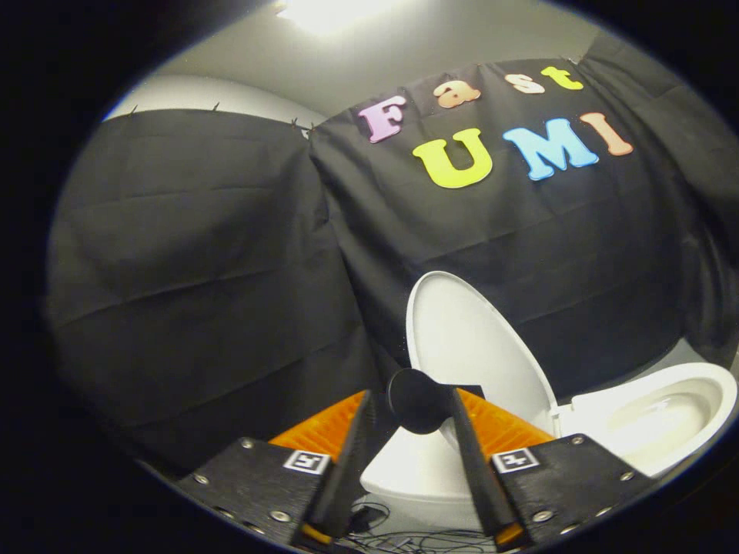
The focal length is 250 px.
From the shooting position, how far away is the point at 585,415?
11.53 inches

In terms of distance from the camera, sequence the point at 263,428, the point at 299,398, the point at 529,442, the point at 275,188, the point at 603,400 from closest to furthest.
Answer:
the point at 529,442, the point at 603,400, the point at 263,428, the point at 299,398, the point at 275,188

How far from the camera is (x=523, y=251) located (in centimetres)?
81.8

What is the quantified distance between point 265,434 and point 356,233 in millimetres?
964

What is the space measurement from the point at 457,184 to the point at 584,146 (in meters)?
0.637

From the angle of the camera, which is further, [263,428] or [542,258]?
[542,258]

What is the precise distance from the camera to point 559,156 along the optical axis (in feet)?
2.266

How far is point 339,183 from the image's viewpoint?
3.540ft

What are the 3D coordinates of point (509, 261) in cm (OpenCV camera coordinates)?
(52.1, -7.0, 84.4)

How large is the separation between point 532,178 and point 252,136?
48.94 inches

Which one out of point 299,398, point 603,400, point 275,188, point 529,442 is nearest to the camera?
point 529,442

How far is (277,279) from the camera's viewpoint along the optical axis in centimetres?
86.4

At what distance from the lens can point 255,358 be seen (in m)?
0.713

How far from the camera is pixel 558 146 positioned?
2.238 ft

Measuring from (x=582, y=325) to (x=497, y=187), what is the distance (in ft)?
2.416

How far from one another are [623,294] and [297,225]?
4.624 ft

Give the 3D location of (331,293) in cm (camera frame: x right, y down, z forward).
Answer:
(-15.4, 7.4, 100.1)

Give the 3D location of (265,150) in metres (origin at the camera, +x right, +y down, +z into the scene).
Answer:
(-0.508, -0.665, 0.964)

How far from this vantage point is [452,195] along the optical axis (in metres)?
0.902

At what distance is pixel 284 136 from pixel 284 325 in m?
1.055

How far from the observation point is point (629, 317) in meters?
0.628

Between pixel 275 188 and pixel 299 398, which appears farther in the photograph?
pixel 275 188

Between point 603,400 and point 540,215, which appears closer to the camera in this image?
point 603,400
